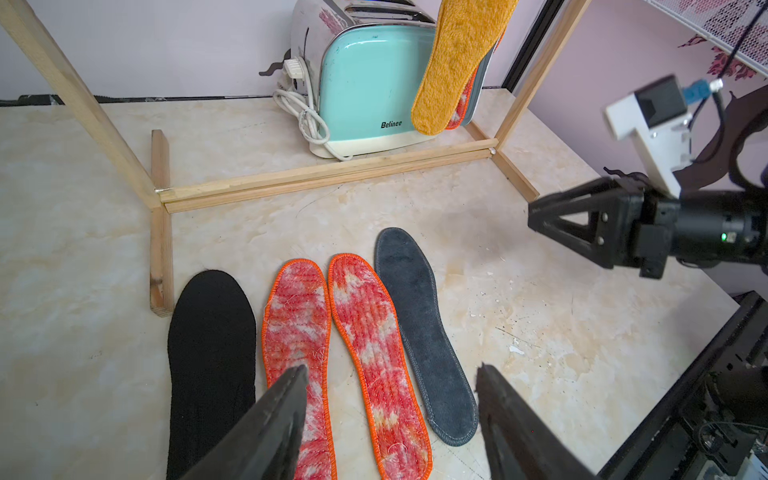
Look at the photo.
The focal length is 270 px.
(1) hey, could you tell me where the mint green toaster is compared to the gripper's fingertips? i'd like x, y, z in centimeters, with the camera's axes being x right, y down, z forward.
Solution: (-3.0, -28.3, 26.2)
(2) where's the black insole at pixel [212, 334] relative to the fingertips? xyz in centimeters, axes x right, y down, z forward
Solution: (-18.2, 5.1, 18.3)
